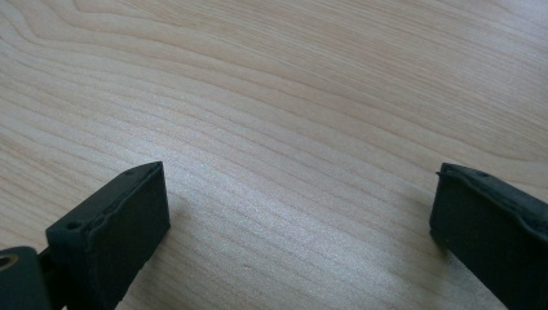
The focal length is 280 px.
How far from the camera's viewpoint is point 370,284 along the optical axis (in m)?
0.092

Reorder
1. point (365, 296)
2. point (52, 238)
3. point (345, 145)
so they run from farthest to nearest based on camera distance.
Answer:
point (345, 145) > point (365, 296) > point (52, 238)

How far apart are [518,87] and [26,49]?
233mm

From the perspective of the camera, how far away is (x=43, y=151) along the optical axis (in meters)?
0.114

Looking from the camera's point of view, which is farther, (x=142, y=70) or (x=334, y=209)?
(x=142, y=70)

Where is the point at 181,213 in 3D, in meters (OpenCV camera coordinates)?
(-0.034, 0.022, 0.103)

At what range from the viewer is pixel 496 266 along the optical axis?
6.5 centimetres

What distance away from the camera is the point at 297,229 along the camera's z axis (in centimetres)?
10.1

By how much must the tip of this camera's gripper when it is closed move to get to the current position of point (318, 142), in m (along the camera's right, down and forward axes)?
(0.010, -0.011, 0.003)

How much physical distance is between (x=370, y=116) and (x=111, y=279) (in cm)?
10.6

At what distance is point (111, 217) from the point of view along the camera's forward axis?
0.060 m

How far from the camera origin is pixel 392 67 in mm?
131

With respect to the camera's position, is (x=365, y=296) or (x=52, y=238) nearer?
(x=52, y=238)

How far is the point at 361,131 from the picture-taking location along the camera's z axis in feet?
0.384

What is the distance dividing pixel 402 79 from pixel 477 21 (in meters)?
0.058

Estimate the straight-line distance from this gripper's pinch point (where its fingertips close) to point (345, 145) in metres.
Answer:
0.023

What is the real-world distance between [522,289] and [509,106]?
94 mm

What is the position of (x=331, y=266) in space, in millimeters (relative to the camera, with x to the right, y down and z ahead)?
(20, 38, 95)

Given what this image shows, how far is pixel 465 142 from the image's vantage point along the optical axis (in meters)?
0.115

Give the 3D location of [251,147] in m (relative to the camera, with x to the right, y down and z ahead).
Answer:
(-0.009, -0.003, 0.114)

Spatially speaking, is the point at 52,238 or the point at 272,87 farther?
the point at 272,87

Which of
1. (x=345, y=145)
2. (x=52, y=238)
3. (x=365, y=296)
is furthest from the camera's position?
(x=345, y=145)

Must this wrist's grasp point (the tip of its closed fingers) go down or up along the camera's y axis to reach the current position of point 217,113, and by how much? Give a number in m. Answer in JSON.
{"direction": "up", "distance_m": 0.025}

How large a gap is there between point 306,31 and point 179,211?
0.104 m

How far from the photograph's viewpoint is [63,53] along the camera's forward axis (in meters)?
0.136

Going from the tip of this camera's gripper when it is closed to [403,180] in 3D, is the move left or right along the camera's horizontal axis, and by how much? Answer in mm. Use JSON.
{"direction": "right", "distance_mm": 41}

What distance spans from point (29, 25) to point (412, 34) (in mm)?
196
